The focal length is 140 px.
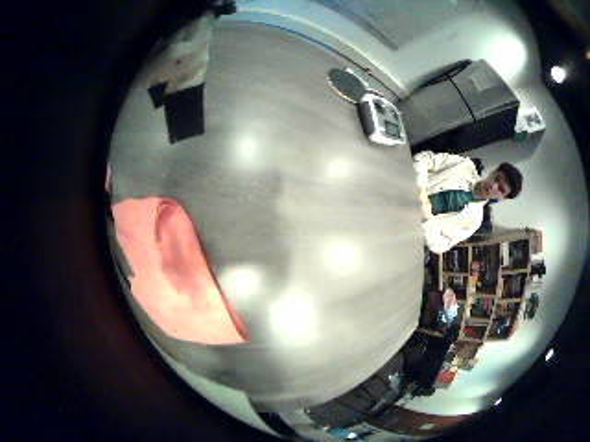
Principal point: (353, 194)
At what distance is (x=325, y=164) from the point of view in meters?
0.263

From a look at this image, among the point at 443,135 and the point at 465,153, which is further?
the point at 465,153

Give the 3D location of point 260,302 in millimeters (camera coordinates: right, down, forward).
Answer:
(-133, 155, 139)

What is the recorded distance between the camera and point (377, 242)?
310 millimetres

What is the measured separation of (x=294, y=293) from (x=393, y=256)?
10.11 inches

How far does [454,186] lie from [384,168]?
53.9 centimetres

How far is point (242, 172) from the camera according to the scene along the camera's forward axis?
0.165 meters

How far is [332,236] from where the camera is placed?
0.791ft

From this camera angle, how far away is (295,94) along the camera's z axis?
24.6 cm

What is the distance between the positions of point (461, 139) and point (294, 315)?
6.284ft

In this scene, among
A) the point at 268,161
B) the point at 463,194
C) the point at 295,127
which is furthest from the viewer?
the point at 463,194

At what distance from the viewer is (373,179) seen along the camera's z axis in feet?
1.134

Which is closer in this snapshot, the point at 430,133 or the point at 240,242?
the point at 240,242

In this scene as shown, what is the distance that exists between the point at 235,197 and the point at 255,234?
2.31 inches

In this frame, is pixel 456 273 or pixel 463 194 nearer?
pixel 463 194

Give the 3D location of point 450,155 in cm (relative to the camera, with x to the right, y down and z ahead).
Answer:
(58.3, -23.6, 71.2)

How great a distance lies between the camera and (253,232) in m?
0.161

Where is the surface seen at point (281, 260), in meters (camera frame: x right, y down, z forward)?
(-0.107, 0.097, 0.177)

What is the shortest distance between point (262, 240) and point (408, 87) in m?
2.111

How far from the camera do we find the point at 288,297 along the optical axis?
167mm

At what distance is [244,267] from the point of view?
141 millimetres

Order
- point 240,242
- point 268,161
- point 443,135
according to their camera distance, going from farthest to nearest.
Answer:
point 443,135 > point 268,161 > point 240,242

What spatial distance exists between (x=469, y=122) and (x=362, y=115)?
1.373 metres
